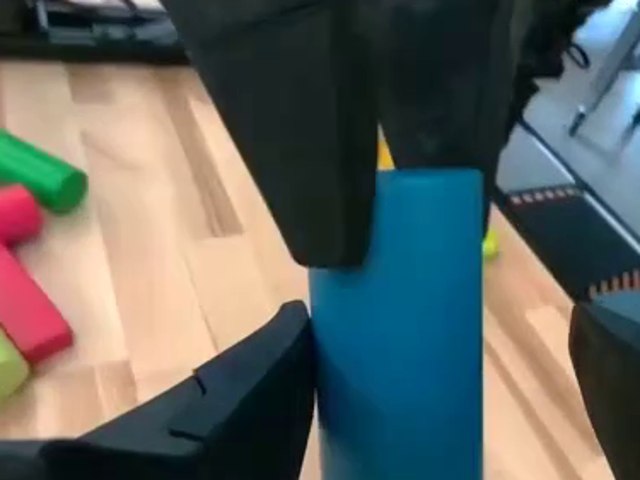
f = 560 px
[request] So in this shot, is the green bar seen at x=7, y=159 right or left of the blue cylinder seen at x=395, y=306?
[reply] left
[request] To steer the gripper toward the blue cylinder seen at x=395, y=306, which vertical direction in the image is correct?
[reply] up
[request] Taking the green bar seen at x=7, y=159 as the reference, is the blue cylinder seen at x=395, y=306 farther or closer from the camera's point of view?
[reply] closer
